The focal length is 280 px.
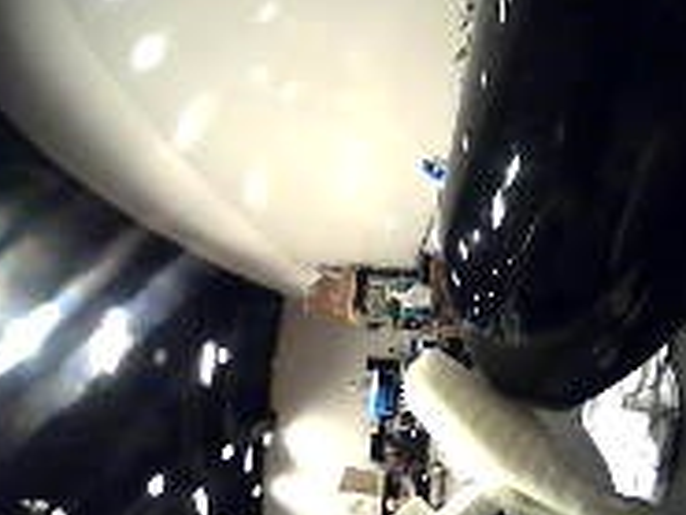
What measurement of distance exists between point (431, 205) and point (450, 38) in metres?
0.853

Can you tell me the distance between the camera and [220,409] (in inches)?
186.26

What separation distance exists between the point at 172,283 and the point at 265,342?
285.2 centimetres

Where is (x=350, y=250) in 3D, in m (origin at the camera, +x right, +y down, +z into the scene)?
(0.051, -0.053, 2.095)

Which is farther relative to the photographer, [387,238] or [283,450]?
[283,450]

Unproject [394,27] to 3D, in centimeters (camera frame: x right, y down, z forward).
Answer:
(9.3, -53.1, 51.9)

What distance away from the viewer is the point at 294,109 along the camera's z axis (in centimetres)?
88.0

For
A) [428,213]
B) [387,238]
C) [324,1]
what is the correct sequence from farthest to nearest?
[387,238] → [428,213] → [324,1]

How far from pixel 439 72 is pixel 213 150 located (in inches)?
40.80

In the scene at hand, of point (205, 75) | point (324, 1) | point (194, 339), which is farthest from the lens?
point (194, 339)

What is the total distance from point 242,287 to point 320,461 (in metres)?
4.069

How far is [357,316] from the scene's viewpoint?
2714 millimetres

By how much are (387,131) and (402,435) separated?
6.003m

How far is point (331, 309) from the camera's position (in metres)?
2.755

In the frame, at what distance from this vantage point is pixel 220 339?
4825 mm

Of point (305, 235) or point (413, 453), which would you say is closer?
point (305, 235)

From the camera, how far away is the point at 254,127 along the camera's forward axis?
1.014m

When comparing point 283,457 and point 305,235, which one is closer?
point 305,235

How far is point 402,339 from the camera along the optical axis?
227.98 inches

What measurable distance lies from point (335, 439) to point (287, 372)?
5.810 feet

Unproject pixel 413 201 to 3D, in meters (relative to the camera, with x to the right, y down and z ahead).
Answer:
(0.328, -0.262, 1.290)

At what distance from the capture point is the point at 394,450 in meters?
5.109

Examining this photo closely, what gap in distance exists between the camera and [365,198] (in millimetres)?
1347
